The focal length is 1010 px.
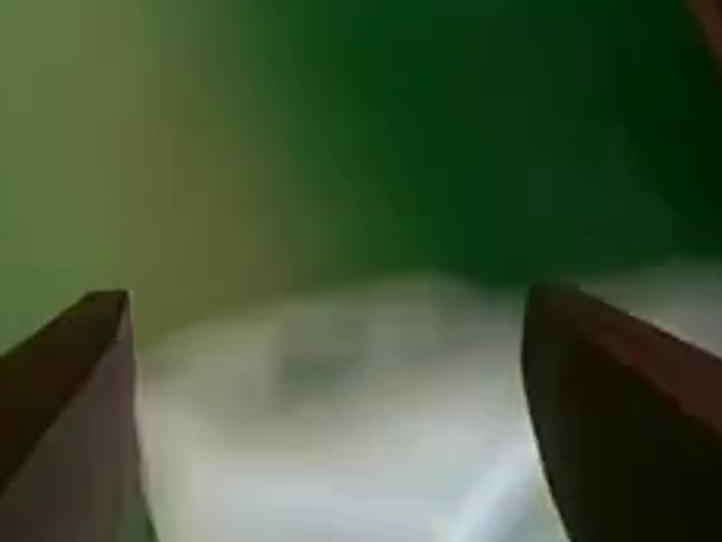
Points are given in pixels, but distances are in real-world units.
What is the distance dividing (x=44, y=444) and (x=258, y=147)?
0.868 ft

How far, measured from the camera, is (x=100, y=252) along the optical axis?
31.2 centimetres

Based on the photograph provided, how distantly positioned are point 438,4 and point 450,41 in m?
0.015

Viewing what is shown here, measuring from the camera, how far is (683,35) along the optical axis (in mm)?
380

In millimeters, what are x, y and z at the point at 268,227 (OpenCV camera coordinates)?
(-31, -14, 327)

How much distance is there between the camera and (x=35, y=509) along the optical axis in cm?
7.3

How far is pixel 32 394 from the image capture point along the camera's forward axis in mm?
77

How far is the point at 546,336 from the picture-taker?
0.103 metres

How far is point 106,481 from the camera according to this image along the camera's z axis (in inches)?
3.86

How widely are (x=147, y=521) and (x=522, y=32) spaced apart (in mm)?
211

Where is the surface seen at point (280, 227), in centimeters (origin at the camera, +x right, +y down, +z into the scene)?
(-2.7, -1.4, 32.8)

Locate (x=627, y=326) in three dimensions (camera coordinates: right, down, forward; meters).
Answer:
(0.025, 0.005, 0.099)

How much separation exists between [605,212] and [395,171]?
0.245 feet

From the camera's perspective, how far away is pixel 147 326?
31.1cm

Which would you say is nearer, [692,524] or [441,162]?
[692,524]

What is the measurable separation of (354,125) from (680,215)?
4.63 inches

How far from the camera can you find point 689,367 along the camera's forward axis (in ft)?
0.298

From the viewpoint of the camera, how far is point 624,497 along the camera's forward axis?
89 millimetres

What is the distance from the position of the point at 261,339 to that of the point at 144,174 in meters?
0.065
